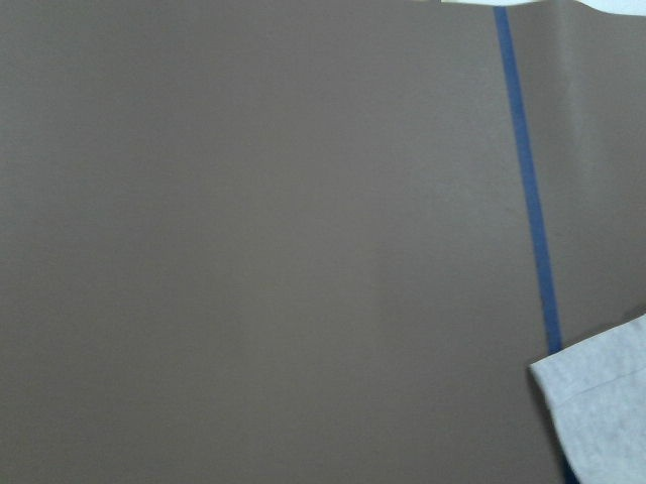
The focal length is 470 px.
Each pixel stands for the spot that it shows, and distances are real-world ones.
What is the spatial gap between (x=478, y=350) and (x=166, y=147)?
0.598 feet

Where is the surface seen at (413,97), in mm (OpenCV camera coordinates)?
(50, -82, 261)

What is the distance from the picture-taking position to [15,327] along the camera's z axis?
20.2 cm

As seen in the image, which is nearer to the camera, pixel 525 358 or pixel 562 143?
pixel 525 358

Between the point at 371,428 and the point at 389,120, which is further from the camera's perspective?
the point at 389,120

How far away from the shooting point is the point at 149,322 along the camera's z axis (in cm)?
21.0

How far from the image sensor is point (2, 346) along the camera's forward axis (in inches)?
7.83

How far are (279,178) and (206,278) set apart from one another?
0.06 m

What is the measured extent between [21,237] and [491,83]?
0.841 feet

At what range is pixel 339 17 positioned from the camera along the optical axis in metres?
0.27

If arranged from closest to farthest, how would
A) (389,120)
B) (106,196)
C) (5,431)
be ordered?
(5,431) → (106,196) → (389,120)

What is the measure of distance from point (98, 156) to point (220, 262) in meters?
0.08

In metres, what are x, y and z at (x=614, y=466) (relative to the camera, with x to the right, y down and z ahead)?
(0.141, 0.107, 0.226)

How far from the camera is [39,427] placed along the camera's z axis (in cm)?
19.3

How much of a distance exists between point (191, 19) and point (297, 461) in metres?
0.23

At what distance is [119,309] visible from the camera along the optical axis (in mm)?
209

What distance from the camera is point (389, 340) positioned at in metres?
0.22

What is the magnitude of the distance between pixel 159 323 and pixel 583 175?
9.31 inches

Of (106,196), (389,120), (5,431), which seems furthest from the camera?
(389,120)

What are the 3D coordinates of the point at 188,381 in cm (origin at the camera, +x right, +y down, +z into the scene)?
(-5.9, 6.0, 20.5)

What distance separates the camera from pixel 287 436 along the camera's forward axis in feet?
0.67

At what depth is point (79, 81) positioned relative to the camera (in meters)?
0.24

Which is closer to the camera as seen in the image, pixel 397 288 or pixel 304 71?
pixel 397 288
